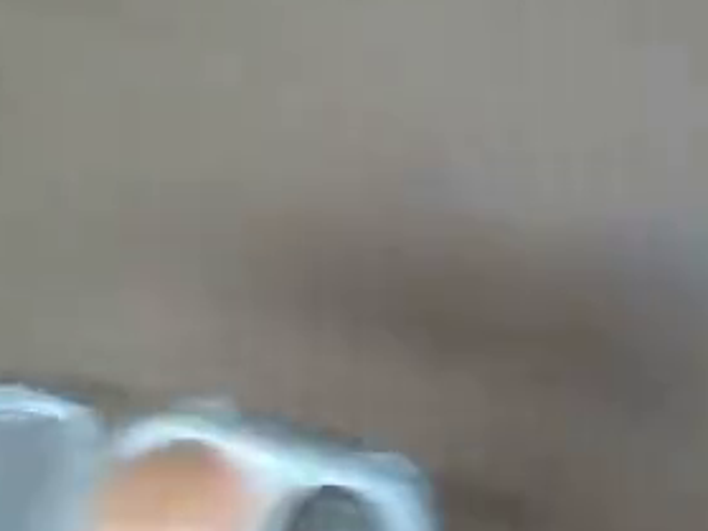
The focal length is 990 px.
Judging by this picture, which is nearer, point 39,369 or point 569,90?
point 569,90

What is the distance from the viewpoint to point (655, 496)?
310 millimetres

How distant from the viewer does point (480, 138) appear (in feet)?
1.024

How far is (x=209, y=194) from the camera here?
1.089 ft

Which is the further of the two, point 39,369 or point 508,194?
point 39,369

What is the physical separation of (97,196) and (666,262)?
7.38 inches

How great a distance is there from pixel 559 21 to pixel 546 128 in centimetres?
3.3

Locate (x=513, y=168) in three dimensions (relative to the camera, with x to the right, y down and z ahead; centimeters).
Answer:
(5.1, -3.1, 31.1)

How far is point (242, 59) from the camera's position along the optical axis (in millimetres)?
326

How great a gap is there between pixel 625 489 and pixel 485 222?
99 millimetres

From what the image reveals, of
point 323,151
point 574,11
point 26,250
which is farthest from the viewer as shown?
point 26,250

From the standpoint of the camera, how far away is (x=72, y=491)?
317 mm

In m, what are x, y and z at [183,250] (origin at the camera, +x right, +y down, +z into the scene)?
(-0.055, -0.005, 0.335)

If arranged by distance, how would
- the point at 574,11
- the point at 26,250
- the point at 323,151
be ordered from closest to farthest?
the point at 574,11 < the point at 323,151 < the point at 26,250

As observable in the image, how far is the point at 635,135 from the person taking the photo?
0.991 feet

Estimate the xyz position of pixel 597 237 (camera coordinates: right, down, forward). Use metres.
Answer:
(0.078, -0.009, 0.307)

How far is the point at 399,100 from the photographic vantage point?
1.038 ft

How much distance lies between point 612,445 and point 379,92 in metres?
0.137

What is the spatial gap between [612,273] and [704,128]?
54 mm

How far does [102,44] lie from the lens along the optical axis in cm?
33.5

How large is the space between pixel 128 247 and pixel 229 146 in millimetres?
49

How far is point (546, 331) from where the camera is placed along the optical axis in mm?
313

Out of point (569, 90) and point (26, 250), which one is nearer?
point (569, 90)
